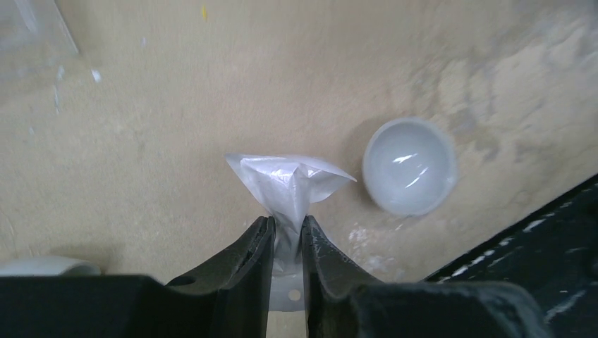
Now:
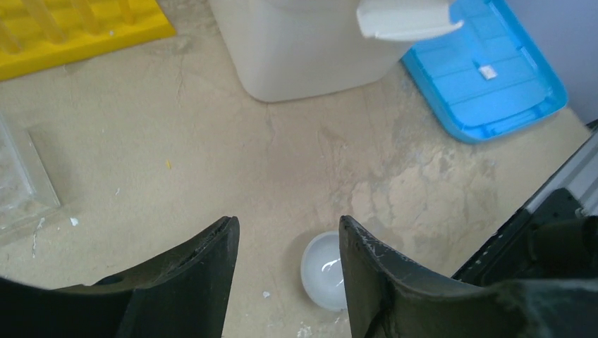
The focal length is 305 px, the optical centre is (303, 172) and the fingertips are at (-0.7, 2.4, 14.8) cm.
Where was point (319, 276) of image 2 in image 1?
[385, 172]
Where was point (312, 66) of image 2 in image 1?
out of view
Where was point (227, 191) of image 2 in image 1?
[277, 55]
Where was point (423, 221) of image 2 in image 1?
[534, 122]
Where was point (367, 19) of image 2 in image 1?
out of view
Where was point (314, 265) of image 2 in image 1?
[380, 158]
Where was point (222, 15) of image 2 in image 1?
out of view
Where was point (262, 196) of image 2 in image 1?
[321, 65]
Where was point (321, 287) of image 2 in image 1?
[386, 186]
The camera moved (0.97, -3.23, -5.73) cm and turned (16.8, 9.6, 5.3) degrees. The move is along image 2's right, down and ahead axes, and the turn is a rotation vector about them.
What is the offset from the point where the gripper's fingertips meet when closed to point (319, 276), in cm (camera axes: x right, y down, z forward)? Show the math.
Match in image 1: (385, 172)
Lens distortion: small
Corrected for the turn = (385, 172) rotated by (-16.8, -9.6, -5.3) degrees = (338, 257)
Parallax in x = 338 - 319 = 19 px
Pixels from centre = 338 - 303 = 35 px
Depth = (focal length * move right - pixels from centre * move ahead) / parallax = (305 * 0.97 - 35 * (-5.73)) / 19 = (295.85 - (-200.55)) / 19 = 496.4 / 19 = 26.1 cm
Right of the camera = (x - centre x) * depth / focal length = (319 - 303) * 26.1 / 305 = 1.4 cm
Down from the camera = (y - centre y) * depth / focal length = (276 - 172) * 26.1 / 305 = 8.9 cm
Offset = (right, down, depth) - fingertips = (1.4, 8.9, 26.1) - (-0.7, 2.4, 14.8) = (2.1, 6.5, 11.3) cm
Between the fingers? no
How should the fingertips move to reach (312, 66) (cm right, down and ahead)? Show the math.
Match in image 1: out of view, so can't triangulate
Depth ≈ 27.7 cm
Right of the camera = (x - centre x) * depth / focal length = (312 - 303) * 27.7 / 305 = 0.8 cm
Down from the camera = (y - centre y) * depth / focal length = (66 - 172) * 27.7 / 305 = -9.6 cm
Offset = (right, down, depth) - fingertips = (0.8, -9.6, 27.7) - (-0.7, 2.4, 14.8) = (1.5, -12.0, 12.9) cm
Between the fingers? no
